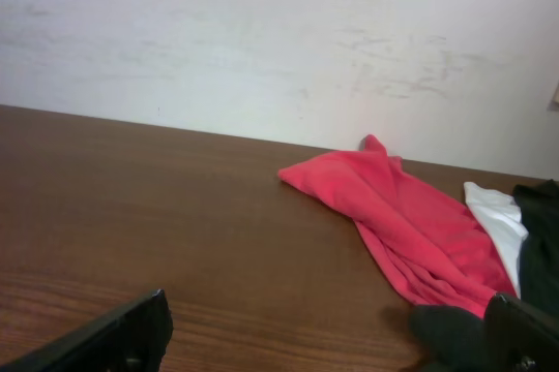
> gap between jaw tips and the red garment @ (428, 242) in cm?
29.1cm
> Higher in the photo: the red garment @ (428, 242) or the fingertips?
the red garment @ (428, 242)
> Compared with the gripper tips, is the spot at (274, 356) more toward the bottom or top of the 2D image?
bottom
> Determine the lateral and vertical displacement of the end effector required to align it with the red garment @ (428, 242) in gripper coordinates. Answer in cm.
right: 10.7cm / down: 13.6cm
